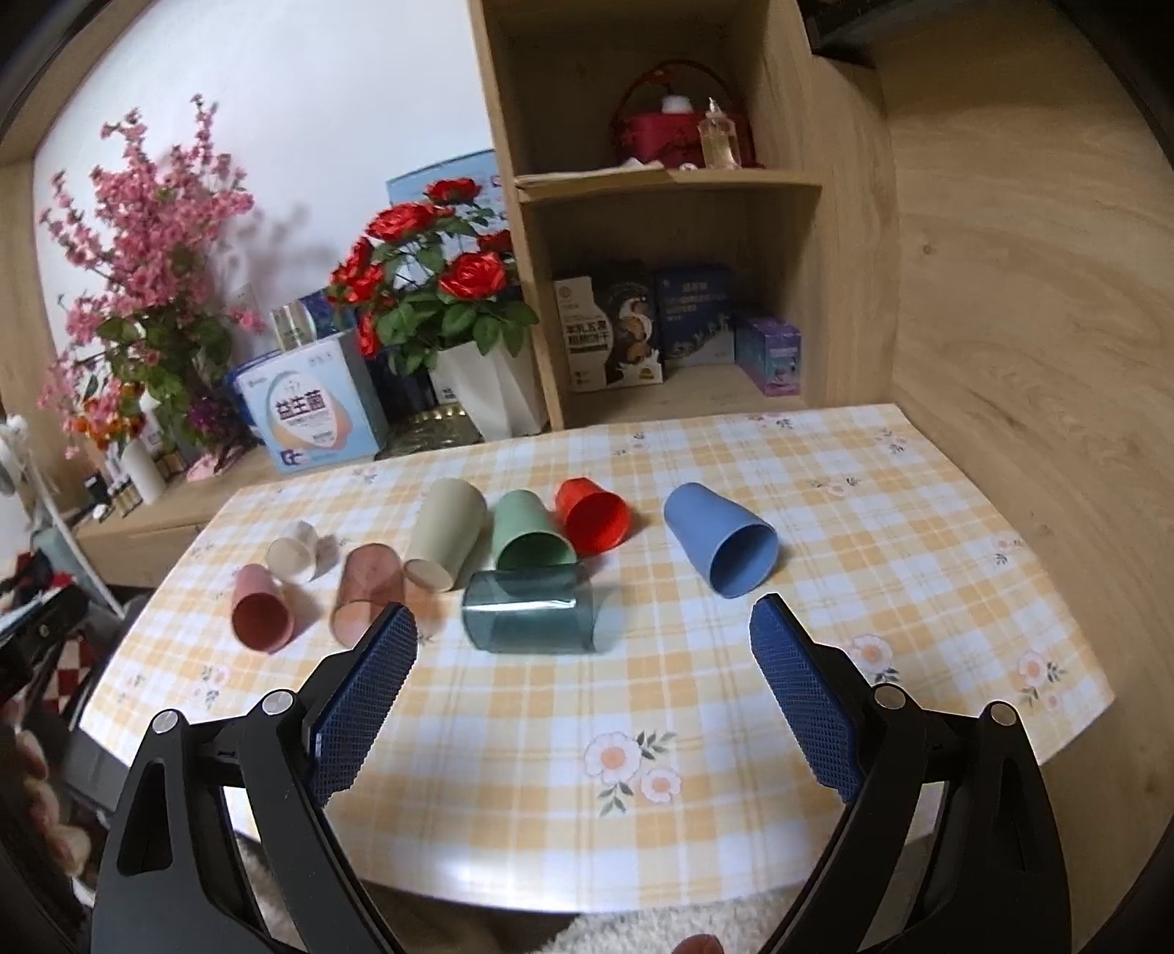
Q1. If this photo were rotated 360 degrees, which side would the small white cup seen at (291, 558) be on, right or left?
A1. Left.

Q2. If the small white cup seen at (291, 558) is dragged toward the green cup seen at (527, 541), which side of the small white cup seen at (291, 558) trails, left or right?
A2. Left.

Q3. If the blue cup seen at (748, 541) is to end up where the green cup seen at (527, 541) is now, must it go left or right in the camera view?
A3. Left.

